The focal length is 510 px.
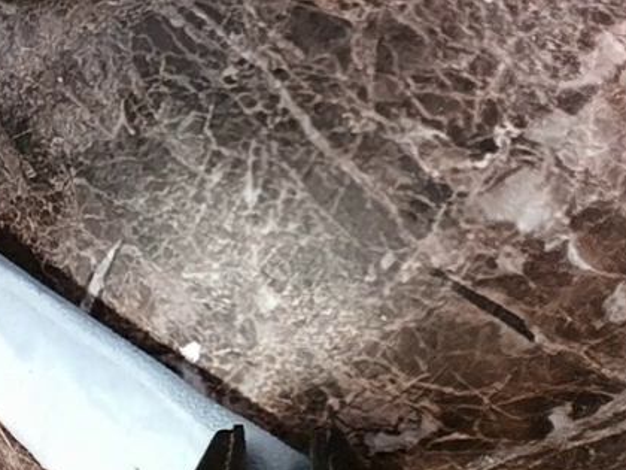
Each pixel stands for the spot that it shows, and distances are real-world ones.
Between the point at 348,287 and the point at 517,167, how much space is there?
0.037 meters

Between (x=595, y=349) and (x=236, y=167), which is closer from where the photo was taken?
(x=595, y=349)

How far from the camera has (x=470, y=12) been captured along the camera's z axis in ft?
0.256

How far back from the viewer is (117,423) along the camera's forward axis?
4.82 inches

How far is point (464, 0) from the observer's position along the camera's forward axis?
3.07 inches

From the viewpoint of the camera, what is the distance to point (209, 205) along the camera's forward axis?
104 mm

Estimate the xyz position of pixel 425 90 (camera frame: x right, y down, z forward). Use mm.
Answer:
(19, -24, 83)

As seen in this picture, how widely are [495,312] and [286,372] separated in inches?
1.70

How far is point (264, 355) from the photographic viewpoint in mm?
103

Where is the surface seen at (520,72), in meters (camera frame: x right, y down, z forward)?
(0.035, -0.026, 0.077)

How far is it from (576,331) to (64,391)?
12.9 cm

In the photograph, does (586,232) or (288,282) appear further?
(288,282)

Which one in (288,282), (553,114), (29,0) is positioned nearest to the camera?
(553,114)

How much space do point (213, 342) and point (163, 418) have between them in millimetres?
26

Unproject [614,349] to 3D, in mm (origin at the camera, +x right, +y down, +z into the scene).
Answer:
(52, 20, 76)

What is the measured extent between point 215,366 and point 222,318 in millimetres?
12

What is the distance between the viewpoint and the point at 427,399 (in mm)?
91

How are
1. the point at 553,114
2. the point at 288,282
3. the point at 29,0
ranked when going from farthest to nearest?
the point at 29,0 > the point at 288,282 > the point at 553,114

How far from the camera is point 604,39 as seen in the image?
70 millimetres

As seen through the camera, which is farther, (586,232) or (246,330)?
(246,330)

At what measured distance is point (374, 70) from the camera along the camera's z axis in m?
0.086

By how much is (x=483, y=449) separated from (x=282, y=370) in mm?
43

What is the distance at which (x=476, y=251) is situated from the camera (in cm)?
8.4
